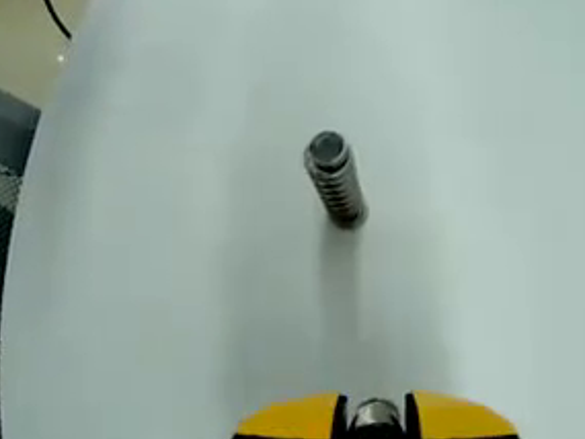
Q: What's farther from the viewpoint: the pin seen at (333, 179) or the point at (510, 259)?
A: The point at (510, 259)
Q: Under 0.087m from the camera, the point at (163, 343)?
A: No
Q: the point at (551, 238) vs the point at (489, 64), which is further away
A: The point at (489, 64)
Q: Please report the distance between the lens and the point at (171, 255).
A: About 0.194m
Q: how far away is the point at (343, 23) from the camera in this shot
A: About 0.219m
